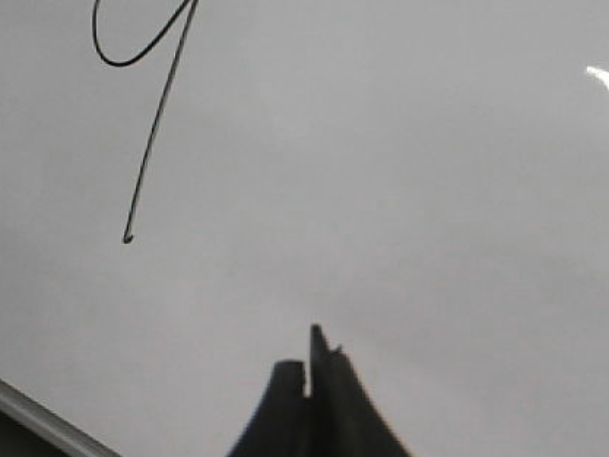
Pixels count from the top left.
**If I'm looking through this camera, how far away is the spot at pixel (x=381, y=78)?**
13.4 in

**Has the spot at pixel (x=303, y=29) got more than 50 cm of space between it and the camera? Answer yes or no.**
no

